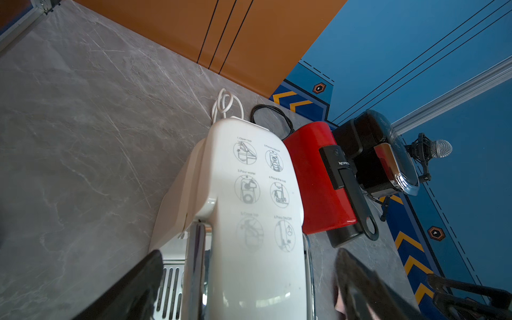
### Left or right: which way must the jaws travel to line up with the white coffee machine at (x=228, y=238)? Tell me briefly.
From what I can see, left.

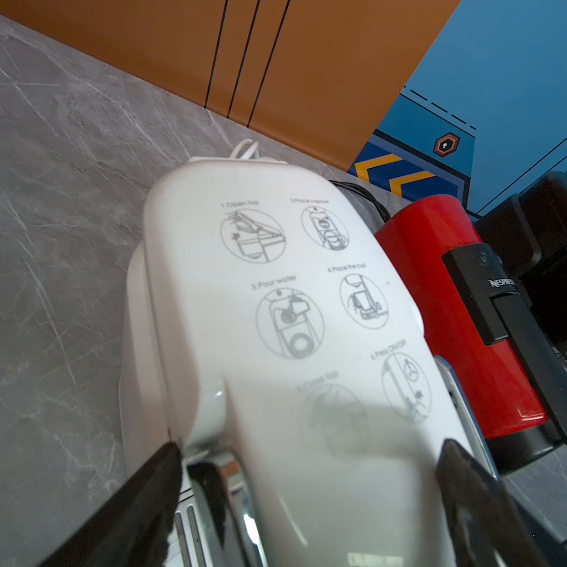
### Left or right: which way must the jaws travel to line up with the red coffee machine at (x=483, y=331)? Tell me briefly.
From what I can see, right.

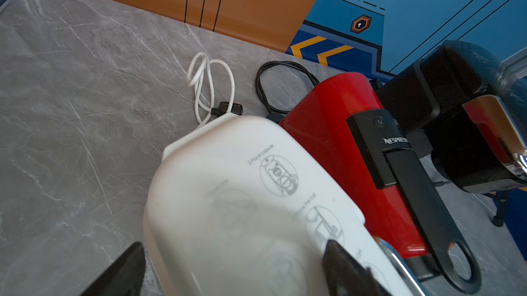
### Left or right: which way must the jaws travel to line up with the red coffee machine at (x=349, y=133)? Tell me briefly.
From what I can see, right.

